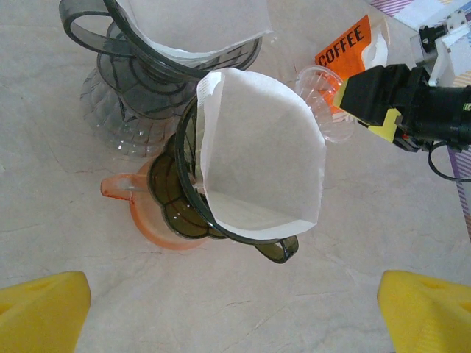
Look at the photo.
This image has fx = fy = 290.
In the camera's view, which direction should the gripper travel to get farther from the dark smoky dripper, left or right?
Right.
If the orange cup and the white paper coffee filter are sorted by x with reverse=False, which ends up last, the orange cup or the white paper coffee filter?
The white paper coffee filter.
Suppose the dark smoky dripper leans over sideways onto the white paper coffee filter. Which side of the dark smoky dripper should be propped, left or right, camera's view?
Right.
Suppose the orange cup stays put and the gripper edges left from the camera's view. Does the gap between them shrink?
Yes.
